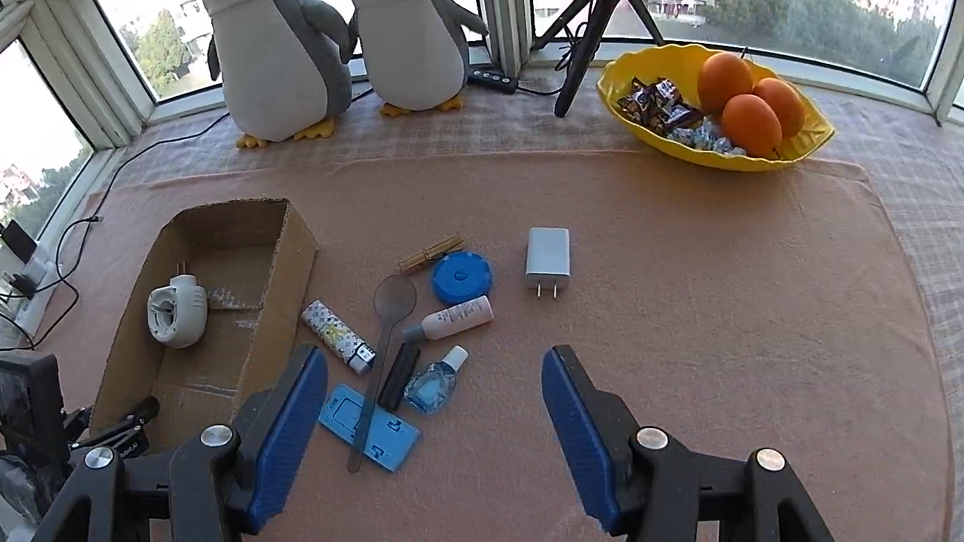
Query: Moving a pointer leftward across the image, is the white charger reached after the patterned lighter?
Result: no
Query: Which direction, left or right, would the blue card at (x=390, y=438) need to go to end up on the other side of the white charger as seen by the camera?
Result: right
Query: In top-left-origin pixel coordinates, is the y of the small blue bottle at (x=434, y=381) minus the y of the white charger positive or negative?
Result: positive
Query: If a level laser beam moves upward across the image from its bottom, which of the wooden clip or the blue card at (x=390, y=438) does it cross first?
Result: the blue card
